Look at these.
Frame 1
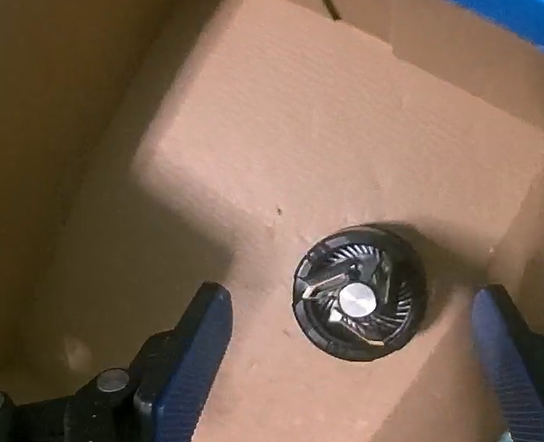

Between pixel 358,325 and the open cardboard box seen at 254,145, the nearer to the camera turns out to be pixel 358,325.
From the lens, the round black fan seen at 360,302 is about 18.5 centimetres away.
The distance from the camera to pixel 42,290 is 27.4 centimetres.
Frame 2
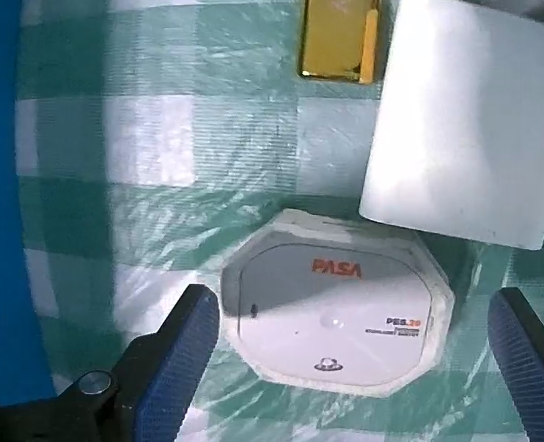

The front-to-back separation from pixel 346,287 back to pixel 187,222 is 2.9 centimetres.
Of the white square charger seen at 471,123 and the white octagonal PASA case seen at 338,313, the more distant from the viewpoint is the white octagonal PASA case.
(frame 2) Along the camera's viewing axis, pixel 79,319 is 17.5 centimetres out.
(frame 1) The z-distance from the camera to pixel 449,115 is 19.8 centimetres.
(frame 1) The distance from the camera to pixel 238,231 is 23.1 centimetres.
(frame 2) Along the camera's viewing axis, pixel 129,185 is 15.4 centimetres out.
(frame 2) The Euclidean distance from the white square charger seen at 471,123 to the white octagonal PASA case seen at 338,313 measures 6.3 centimetres.
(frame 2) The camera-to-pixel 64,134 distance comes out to 15.6 centimetres.
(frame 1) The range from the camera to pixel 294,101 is 21.9 centimetres.
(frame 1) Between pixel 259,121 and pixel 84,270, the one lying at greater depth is pixel 84,270.
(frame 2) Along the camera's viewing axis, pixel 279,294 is 12.8 centimetres out.
